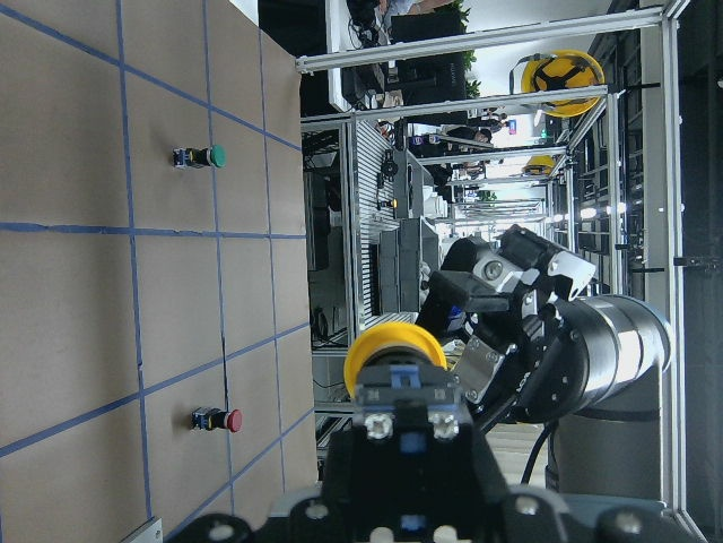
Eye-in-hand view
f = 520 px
Query: Estimate, in the real 3D scene, the distance from point x=84, y=355 to point x=668, y=52. Answer in meters. Reply in plain English.
Result: Close to 1.343 metres.
Query: Quick check: how far is point x=260, y=235 from point x=560, y=338? Answer in meters. Reply in plain English.
Result: About 0.965 metres, straight-line.
Query: Nearer to camera: point x=560, y=338, or point x=260, y=235? Reply in plain English.
Result: point x=560, y=338
Query: How far into the scene is point x=201, y=500, counting from the camera? Answer in meters. Reply in plain English.
Result: Somewhere near 0.920 metres.
Query: Compute the depth of point x=668, y=52 in camera coordinates. Answer in meters. Reply in plain English.
Result: Looks like 1.210 metres.
Query: Please give distance of point x=188, y=281 from point x=201, y=500. Answer in meters. Reply in plain English.
Result: It comes to 0.387 metres.
Query: Say the depth of point x=670, y=126. Answer in meters. Reply in plain English.
Result: Approximately 1.257 metres.
